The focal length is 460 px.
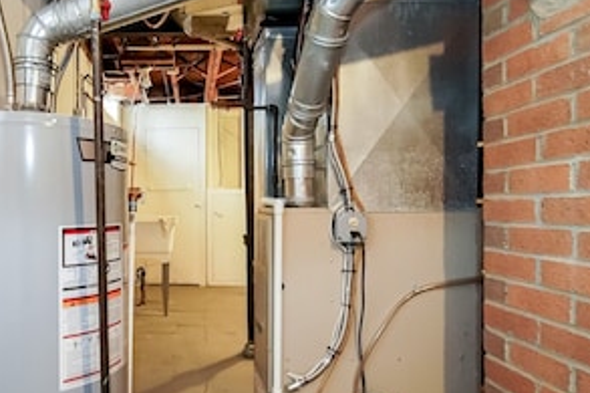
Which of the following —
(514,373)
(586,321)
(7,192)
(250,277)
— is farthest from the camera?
(250,277)

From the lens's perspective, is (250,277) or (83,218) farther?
(250,277)

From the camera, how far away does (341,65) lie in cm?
200

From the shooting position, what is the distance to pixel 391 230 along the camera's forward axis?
187 cm

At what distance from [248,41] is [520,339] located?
2211 mm

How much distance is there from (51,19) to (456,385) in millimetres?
1894

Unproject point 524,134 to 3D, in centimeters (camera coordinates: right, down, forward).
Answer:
(57, -16, 140)

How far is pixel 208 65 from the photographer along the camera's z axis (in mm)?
4615

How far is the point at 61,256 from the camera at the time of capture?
1037mm

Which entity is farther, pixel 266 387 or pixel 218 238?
pixel 218 238

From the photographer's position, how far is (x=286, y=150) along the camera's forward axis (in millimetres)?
2042

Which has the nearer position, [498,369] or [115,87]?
[498,369]

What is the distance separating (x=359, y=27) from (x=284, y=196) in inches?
29.7

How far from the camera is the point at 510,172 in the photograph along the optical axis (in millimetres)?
1453

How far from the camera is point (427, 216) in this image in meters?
1.89

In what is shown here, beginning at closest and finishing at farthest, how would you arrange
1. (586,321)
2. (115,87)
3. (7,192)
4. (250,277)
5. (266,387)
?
(7,192) < (586,321) < (266,387) < (250,277) < (115,87)

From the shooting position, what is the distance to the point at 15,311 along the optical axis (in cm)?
97

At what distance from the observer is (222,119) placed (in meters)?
5.54

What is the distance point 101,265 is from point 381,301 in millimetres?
1127

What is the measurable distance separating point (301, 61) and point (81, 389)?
1.39 meters

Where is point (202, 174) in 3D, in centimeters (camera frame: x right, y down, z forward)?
(-115, -26, 530)

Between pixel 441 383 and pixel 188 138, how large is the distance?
4079 millimetres

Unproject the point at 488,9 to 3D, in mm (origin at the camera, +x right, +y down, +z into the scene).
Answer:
(531, -554, 1553)
